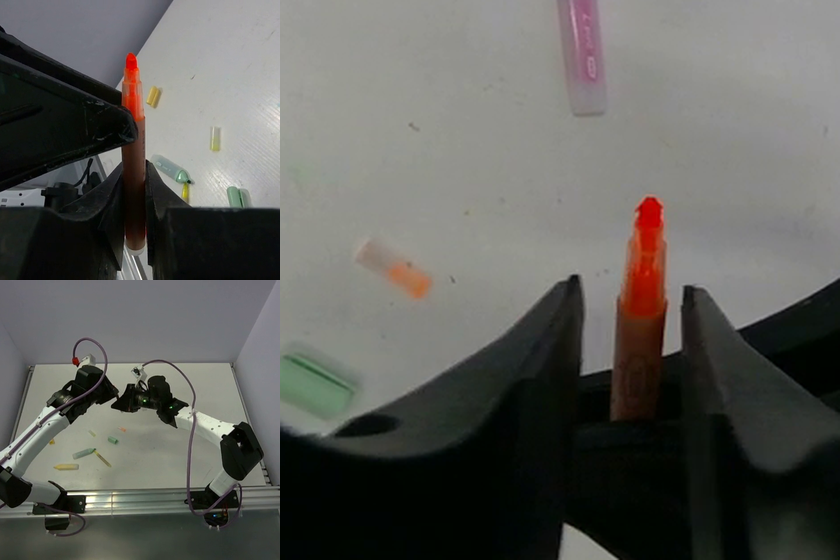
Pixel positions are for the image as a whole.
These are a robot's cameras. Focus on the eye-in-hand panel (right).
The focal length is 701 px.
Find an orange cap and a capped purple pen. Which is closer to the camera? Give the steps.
Orange cap: at (393, 268), depth ≈ 37.8 cm
Capped purple pen: at (577, 18), depth ≈ 42.1 cm
Comparison: 37.8 < 42.1
Answer: orange cap
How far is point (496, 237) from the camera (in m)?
0.410
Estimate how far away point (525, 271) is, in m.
0.419
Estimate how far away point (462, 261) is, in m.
0.399
